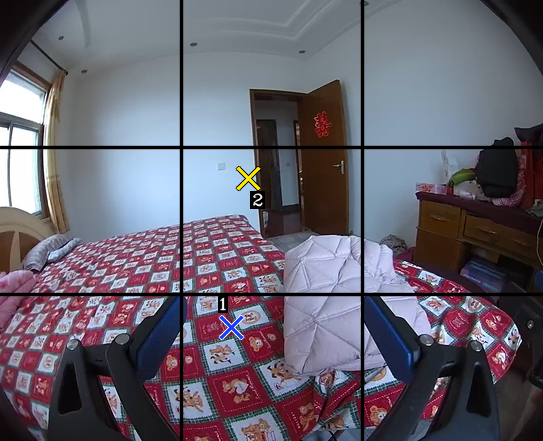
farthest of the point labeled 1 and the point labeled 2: the point labeled 2
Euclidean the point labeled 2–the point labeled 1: 199.6 centimeters
